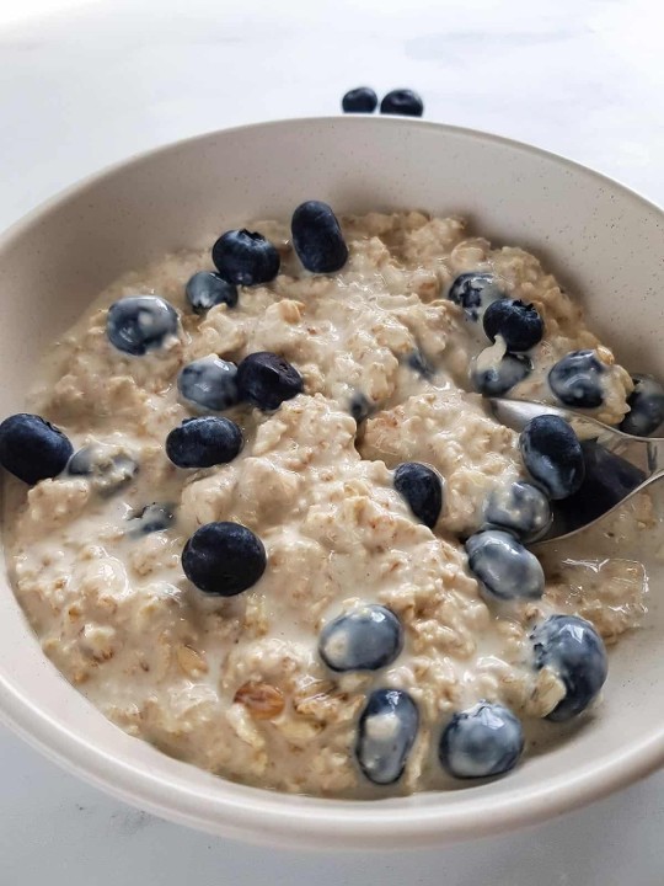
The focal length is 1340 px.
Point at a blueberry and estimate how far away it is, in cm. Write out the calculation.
Pixel: (571, 661)
Opposite edges: (561, 615), (581, 711)
Span in the image = sqrt((581 - 561)^2 + (711 - 615)^2) = 98 px
Actual span: about 1.6 cm
Distance = focal length * actual span / span in the image = 1340 * 1.6 / 98 = 21.9 cm
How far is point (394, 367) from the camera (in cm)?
26.7
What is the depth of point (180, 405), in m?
0.269
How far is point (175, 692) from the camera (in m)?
0.221
